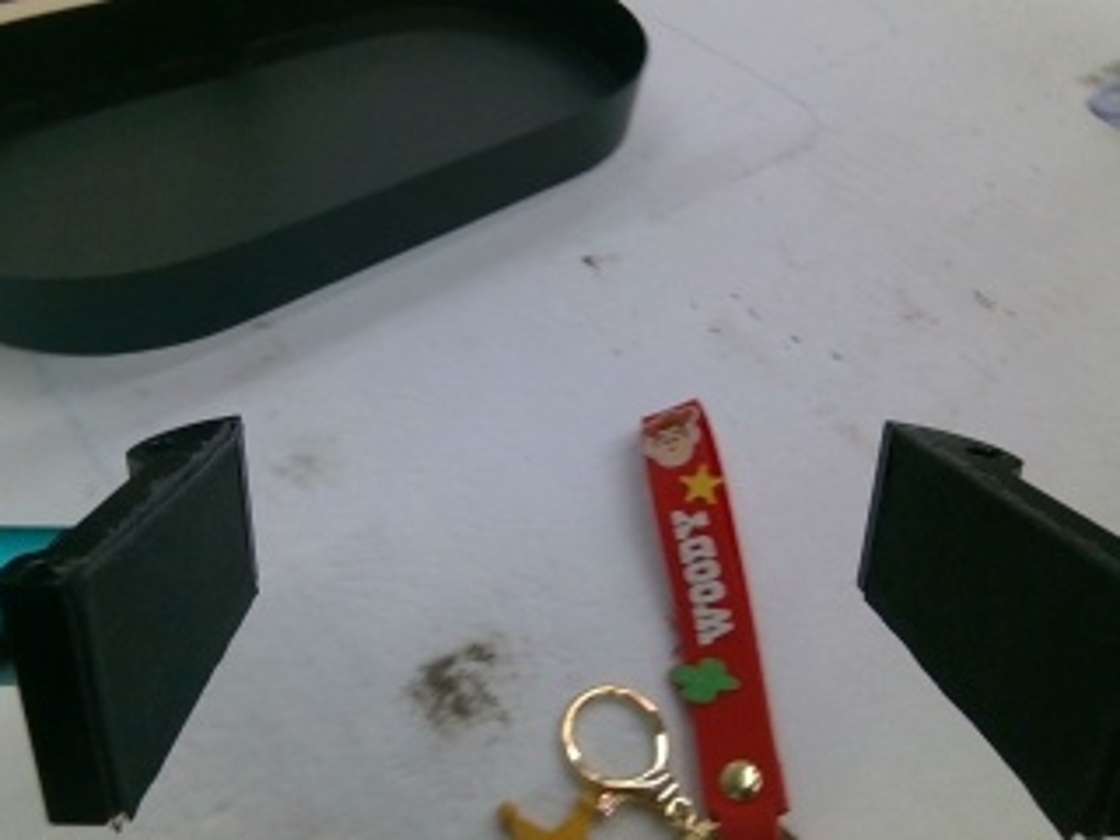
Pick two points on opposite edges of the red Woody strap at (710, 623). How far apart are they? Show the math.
Actual span ≈ 1.6 cm
Endpoints: (682, 629), (751, 617)
Span in the image = √((751 - 682)² + (629 - 617)²) = 70 px
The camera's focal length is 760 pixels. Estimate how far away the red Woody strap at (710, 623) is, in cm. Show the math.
Depth = focal length × actual span / span in the image = 760 × 1.6 / 70 = 17.4 cm
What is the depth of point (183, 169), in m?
0.282
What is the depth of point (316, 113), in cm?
31.2
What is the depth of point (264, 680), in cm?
17.2
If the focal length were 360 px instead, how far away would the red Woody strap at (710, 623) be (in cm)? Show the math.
Depth = focal length × actual span / span in the image = 360 × 1.6 / 70 = 8.2 cm
